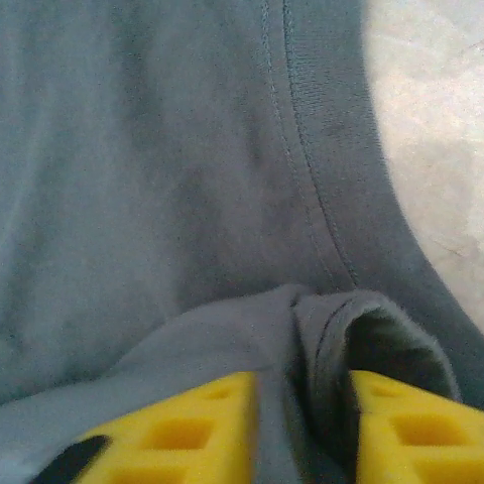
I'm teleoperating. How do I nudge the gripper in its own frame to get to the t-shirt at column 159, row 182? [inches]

left by 2, up by 1 and forward by 3

